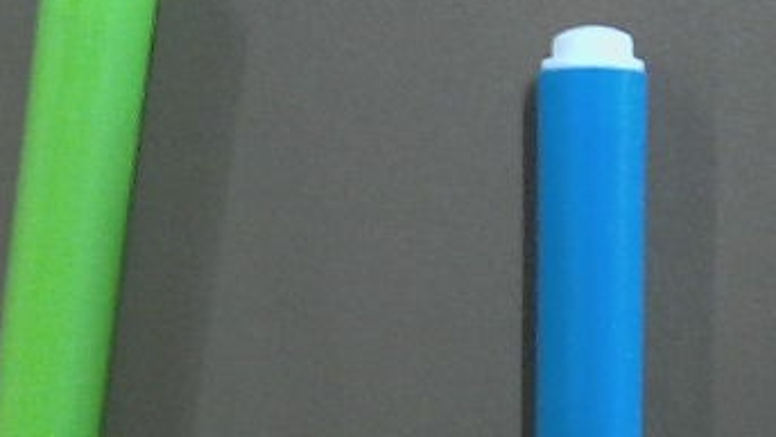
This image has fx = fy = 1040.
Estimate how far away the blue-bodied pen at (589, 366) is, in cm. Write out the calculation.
True size ≈ 1.6 cm
Edge pixels: (534, 366), (643, 367)
Size in the image = sqrt((643 - 534)^2 + (367 - 366)^2) = 109 px
Depth = focal length * true size / size in the image = 1040 * 1.6 / 109 = 15.3 cm
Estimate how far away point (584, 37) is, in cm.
15.1
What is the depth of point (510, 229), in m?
0.16
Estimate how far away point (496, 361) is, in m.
0.16
